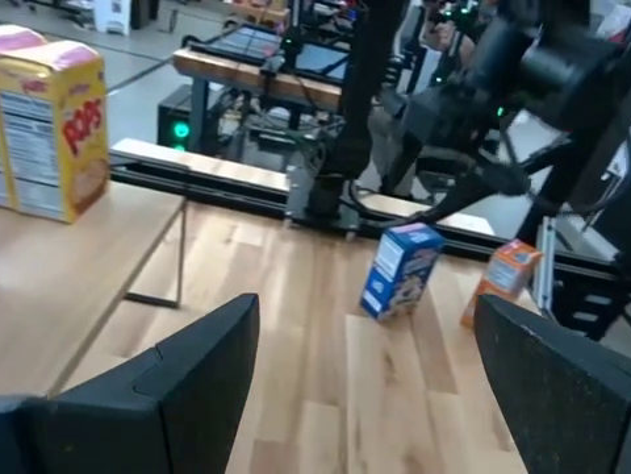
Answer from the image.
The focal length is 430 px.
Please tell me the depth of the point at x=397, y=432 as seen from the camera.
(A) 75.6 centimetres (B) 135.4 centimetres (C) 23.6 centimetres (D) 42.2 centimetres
(D)
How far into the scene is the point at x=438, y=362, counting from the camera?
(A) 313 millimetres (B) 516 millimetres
(B)
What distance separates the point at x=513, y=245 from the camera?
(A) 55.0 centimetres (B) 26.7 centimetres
(A)
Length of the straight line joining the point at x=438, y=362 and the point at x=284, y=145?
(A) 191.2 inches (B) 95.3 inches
(B)
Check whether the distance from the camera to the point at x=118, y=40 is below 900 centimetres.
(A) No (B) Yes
(B)
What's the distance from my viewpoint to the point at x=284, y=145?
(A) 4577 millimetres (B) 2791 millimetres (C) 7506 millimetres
(B)
